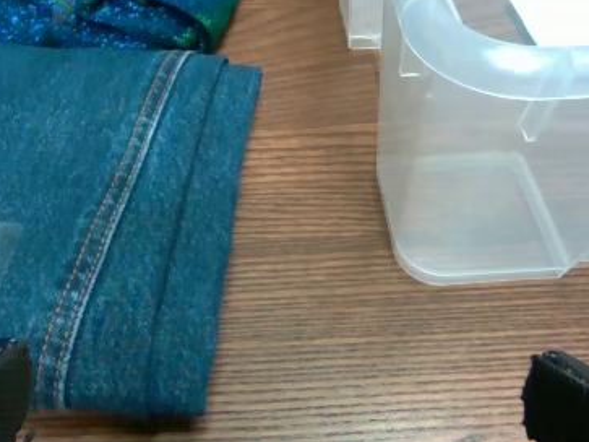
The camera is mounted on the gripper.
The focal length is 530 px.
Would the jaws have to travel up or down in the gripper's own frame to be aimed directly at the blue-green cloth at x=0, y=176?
Down
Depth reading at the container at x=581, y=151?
About 168 millimeters
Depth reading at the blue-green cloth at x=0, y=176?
About 246 millimeters
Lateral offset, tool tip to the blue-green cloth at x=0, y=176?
Left by 132 millimeters
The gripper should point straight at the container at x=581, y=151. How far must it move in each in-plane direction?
Right by 97 millimeters, up by 7 millimeters
